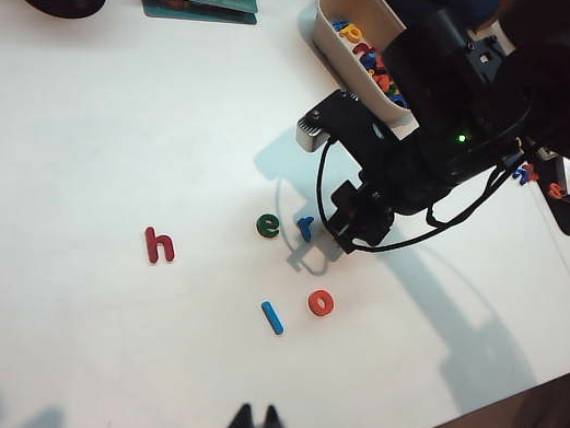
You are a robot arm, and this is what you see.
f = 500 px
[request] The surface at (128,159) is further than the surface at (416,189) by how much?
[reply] ~72 mm.
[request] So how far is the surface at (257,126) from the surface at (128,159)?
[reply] ~142 mm.
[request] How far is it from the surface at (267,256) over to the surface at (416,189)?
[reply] ~159 mm.
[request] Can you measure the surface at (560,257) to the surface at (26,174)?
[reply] ~618 mm.
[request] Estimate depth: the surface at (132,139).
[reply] ~476 mm.
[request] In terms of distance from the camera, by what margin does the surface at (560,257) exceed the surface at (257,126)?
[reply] ~98 mm.
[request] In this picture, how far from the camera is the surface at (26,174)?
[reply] ~426 mm.
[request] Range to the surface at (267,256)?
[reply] ~477 mm.
